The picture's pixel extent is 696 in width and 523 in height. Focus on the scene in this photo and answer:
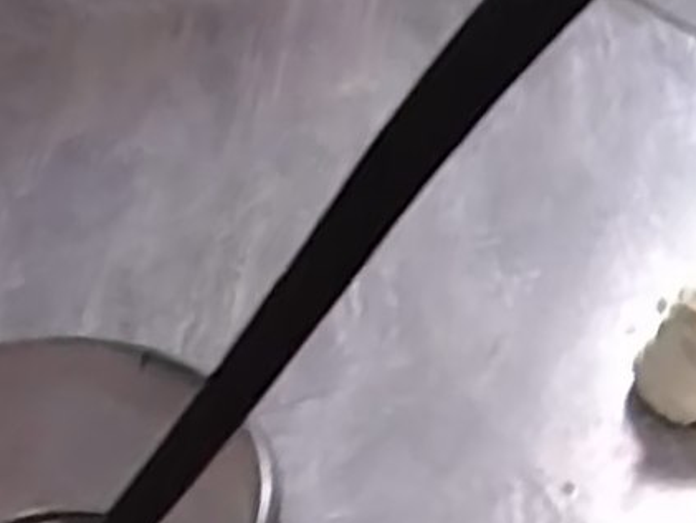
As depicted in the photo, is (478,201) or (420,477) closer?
(420,477)

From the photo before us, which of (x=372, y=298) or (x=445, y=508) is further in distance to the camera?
(x=372, y=298)

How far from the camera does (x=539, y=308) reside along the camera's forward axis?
1.207m

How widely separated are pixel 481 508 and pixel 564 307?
0.290m

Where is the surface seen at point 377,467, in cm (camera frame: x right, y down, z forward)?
(2.5, 17.4, 101.8)

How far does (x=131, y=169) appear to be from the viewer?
140.7 centimetres

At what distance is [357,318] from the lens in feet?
3.795

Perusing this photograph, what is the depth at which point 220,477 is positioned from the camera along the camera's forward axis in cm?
87.1

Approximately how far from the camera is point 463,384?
1.105 m

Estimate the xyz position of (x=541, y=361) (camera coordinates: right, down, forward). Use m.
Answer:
(0.176, 0.092, 1.119)

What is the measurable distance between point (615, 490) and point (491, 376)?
16.6 centimetres

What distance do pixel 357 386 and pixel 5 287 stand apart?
414mm

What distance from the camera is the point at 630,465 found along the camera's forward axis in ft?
3.272

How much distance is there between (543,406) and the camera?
42.05 inches

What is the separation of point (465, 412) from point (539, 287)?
0.736 ft

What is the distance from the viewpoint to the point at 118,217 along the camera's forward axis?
134.6cm

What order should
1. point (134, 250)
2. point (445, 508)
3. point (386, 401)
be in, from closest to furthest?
1. point (445, 508)
2. point (386, 401)
3. point (134, 250)

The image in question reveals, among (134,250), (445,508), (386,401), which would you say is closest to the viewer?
(445,508)

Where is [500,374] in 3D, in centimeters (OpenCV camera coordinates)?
(13.8, 10.4, 111.2)

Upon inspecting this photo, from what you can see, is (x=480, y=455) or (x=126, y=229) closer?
(x=480, y=455)

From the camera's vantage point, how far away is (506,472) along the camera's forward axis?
996mm

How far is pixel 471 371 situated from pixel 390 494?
174 mm

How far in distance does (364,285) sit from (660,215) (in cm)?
34.5
